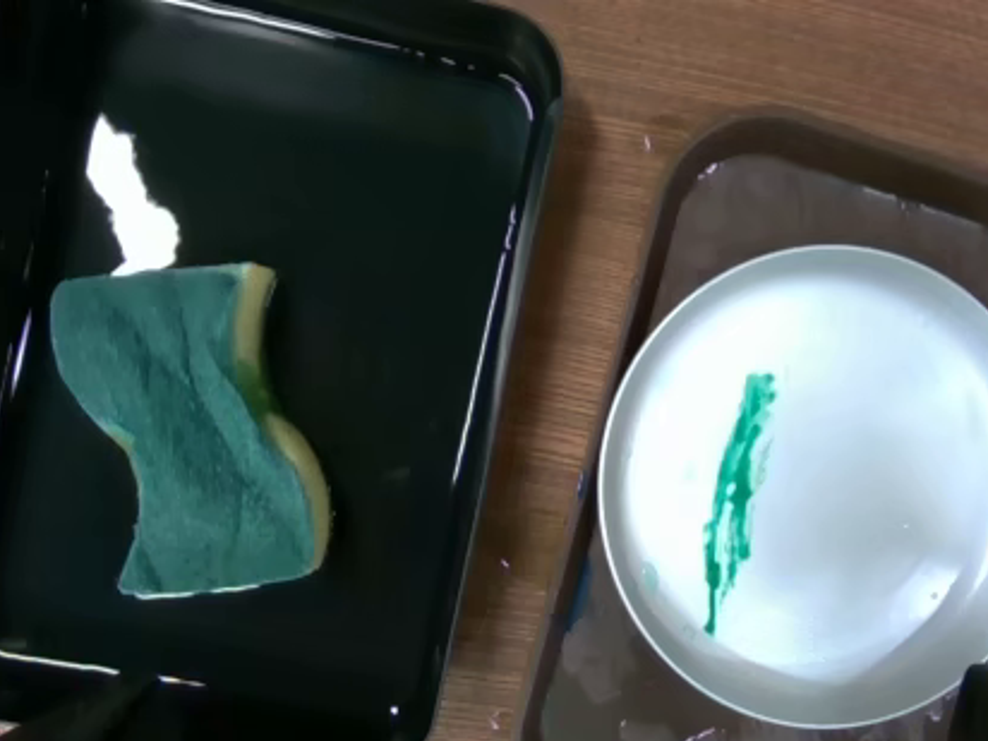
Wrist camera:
**Question:** To tow the sponge toward the nearer side edge of the picture, do you pull it left?
**Answer:** Yes

**Question:** If you covered the half of the photo that does show the part of the tray at x=336, y=123, which half would stay visible, left or right?
**Answer:** Right

**Question:** In the camera view, which side of the sponge, right or left, faces toward the gripper?
**Answer:** Right

